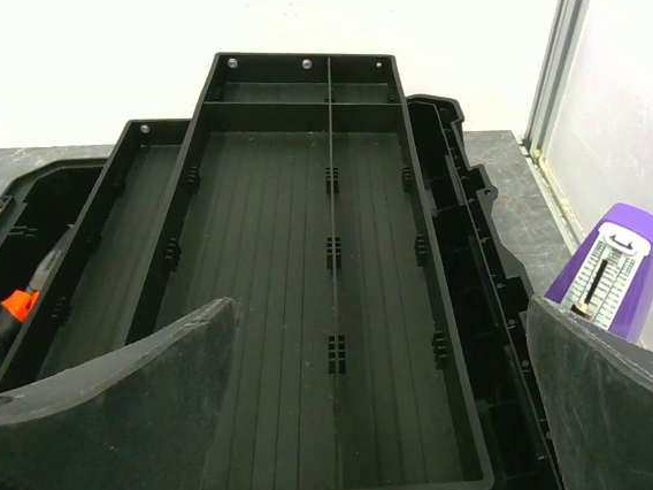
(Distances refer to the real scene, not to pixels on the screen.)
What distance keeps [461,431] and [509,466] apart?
0.096 m

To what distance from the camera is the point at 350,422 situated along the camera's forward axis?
0.223 meters

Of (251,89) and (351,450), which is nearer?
(351,450)

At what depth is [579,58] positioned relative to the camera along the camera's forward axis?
23.93 inches

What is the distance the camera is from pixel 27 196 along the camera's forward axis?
0.517m

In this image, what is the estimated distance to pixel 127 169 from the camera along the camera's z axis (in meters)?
0.456

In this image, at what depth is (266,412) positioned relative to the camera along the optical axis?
22.8cm

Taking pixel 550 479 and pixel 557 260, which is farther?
pixel 557 260

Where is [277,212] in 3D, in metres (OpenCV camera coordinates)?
(-0.030, -0.021, 0.326)

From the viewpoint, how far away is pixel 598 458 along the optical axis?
3.69 inches

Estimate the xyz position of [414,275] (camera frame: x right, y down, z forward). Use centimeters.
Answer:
(5.2, 1.8, 28.5)

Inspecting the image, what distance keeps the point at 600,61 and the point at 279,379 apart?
553mm

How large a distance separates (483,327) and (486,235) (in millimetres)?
68

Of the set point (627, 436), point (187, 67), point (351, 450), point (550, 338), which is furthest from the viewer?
point (187, 67)

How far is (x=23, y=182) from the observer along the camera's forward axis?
1.748 feet

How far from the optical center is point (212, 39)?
2.191 ft

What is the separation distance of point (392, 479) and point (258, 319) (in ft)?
0.347

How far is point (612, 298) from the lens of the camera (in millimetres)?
314

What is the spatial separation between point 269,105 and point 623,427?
1.122ft

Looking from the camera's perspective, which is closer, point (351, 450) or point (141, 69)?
point (351, 450)

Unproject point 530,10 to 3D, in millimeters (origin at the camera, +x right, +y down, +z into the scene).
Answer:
(269, -309, 629)

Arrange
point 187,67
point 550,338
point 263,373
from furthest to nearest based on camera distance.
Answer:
point 187,67 → point 263,373 → point 550,338

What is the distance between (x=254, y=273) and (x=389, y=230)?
8.7 centimetres
